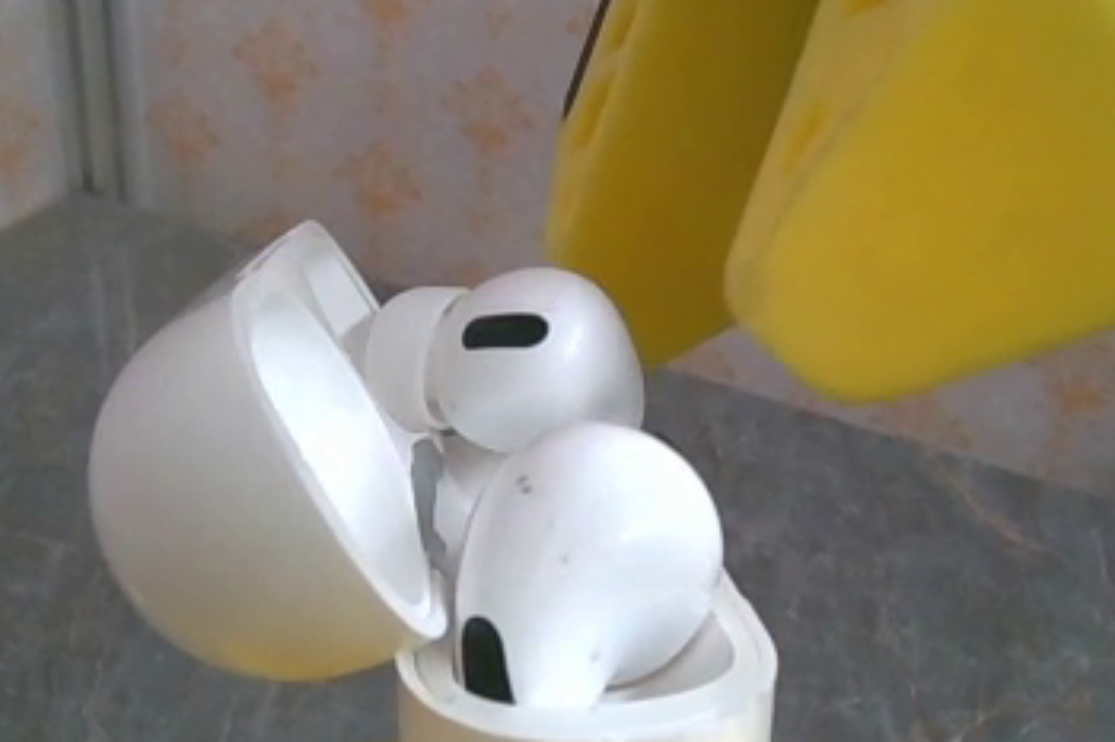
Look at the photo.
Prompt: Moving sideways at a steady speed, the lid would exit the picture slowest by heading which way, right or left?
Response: right

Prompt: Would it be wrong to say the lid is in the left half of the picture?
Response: no

